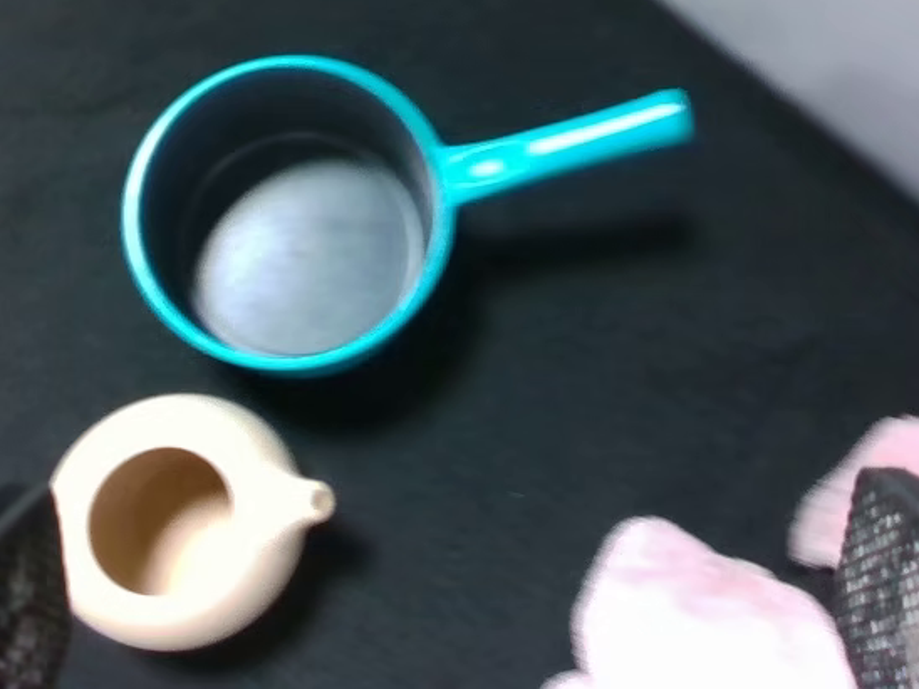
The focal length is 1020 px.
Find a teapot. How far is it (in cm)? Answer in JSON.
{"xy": [185, 503], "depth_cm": 39.0}
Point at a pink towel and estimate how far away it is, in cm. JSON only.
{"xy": [669, 612], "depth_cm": 33.6}
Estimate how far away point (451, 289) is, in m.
0.416
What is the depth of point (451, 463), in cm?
40.1
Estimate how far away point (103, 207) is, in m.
0.416
